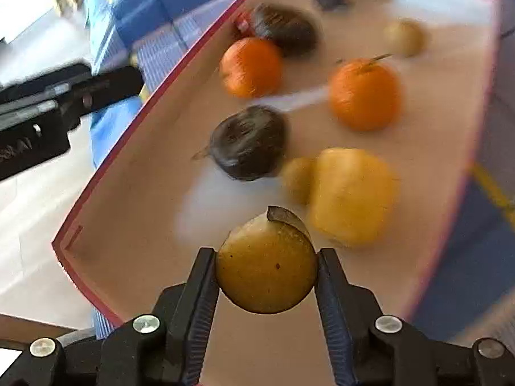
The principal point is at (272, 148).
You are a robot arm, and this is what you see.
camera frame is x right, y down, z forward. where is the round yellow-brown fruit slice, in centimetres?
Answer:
0.0, 3.1, 10.5
